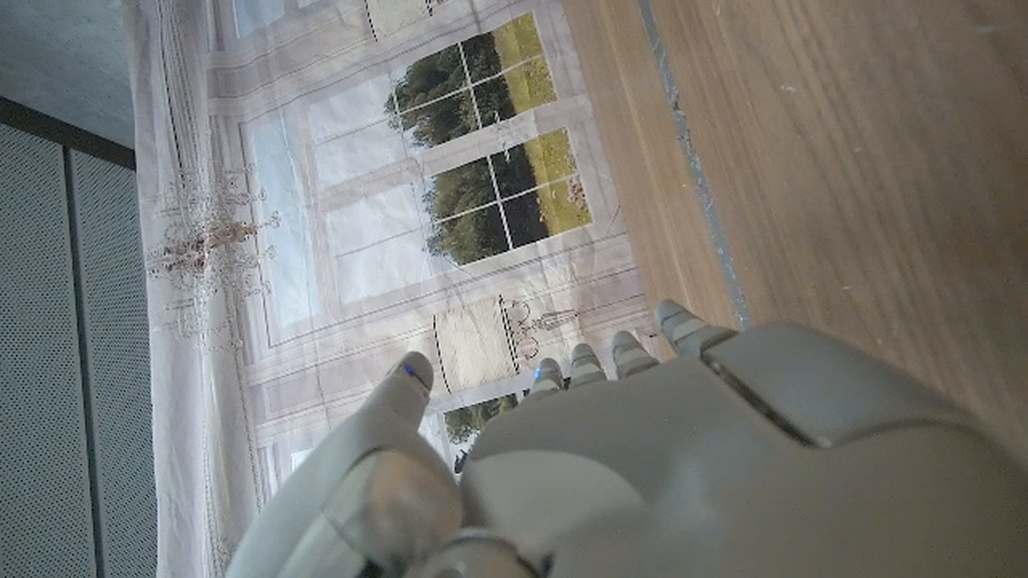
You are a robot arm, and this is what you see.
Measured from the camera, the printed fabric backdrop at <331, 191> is 60.2 centimetres away.
